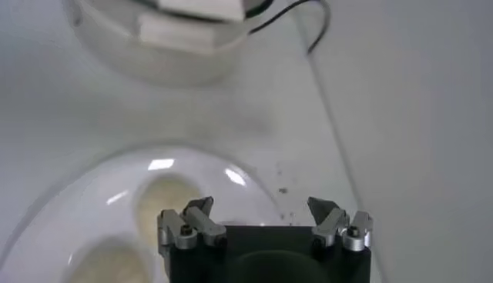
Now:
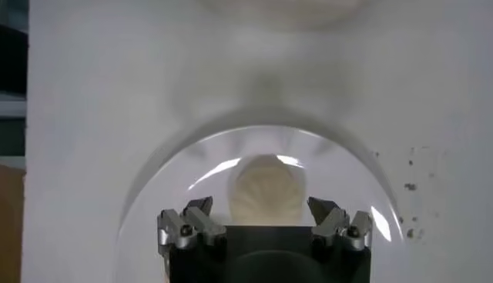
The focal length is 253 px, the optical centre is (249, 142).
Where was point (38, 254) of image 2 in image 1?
out of view
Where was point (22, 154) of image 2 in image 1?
out of view
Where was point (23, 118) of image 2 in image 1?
out of view
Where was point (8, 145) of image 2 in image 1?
out of view
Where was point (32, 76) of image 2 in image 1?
out of view
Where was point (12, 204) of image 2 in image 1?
out of view
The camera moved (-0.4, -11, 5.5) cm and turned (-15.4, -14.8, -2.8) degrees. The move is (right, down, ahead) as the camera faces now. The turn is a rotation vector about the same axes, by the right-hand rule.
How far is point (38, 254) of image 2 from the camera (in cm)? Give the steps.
In image 1: out of view, so can't triangulate
Depth ≈ 27.4 cm
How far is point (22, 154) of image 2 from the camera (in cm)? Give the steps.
In image 1: out of view, so can't triangulate
Depth ≈ 75.6 cm
